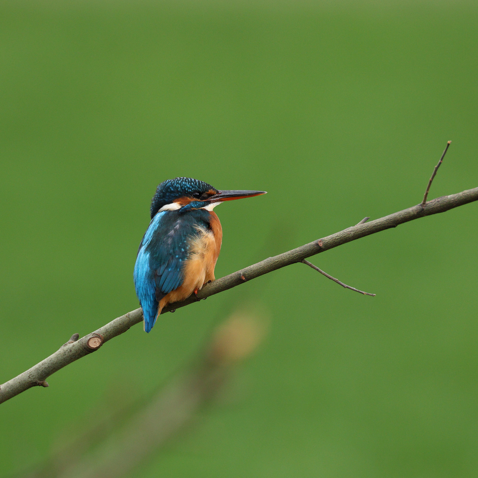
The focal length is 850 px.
Camera distance of the kingfisher near <179, 244>?
Answer: 627 millimetres
check: width of the kingfisher near <179, 244> < 100 millimetres?
Answer: Yep
